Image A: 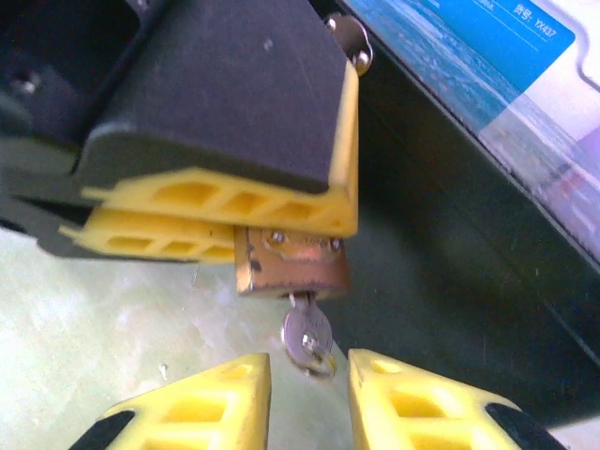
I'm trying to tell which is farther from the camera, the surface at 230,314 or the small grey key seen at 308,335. The surface at 230,314 is further away.
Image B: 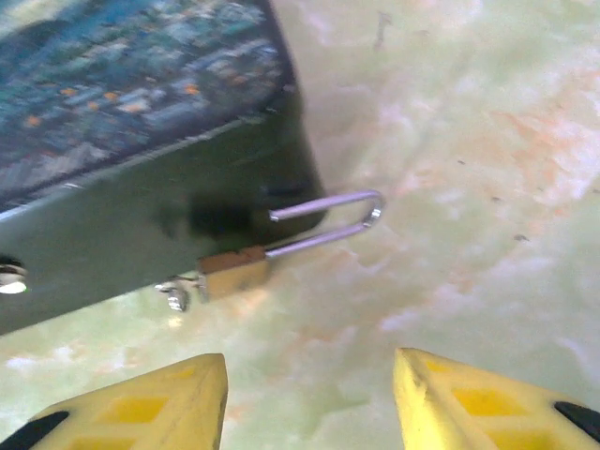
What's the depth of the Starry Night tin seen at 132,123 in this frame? It's roughly 9.6 cm from the lens.
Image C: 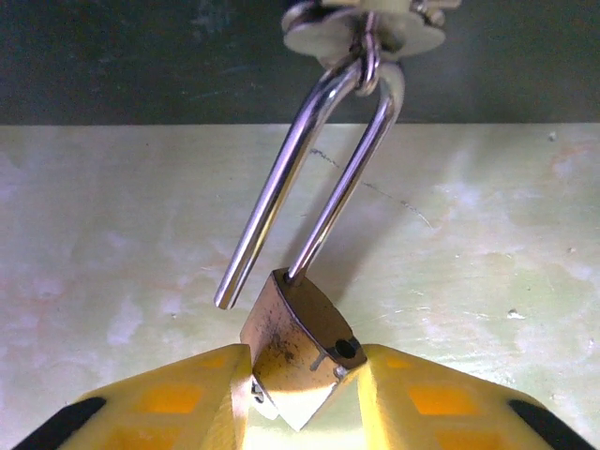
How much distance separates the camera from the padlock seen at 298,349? Looks like 8.2 cm.
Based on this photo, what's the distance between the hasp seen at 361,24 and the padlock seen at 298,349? Estimated: 6.5 cm.
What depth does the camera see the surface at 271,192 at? Looks like 7.1 cm.
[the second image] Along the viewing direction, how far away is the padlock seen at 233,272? 13.6 cm or so.
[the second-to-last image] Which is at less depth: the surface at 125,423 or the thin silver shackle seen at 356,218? The surface at 125,423.
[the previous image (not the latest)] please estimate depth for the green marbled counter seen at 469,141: Its depth is about 16.9 cm.
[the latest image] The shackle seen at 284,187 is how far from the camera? 7.0 cm, roughly.
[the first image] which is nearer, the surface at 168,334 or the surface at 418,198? Should be the surface at 418,198.
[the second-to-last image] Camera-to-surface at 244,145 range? Around 10.1 cm.
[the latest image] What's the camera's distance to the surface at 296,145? Somewhere near 6.5 cm.
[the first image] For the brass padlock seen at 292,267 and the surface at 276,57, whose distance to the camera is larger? The brass padlock seen at 292,267 sits farther back.
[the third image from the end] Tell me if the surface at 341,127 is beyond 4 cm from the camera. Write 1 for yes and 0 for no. 1
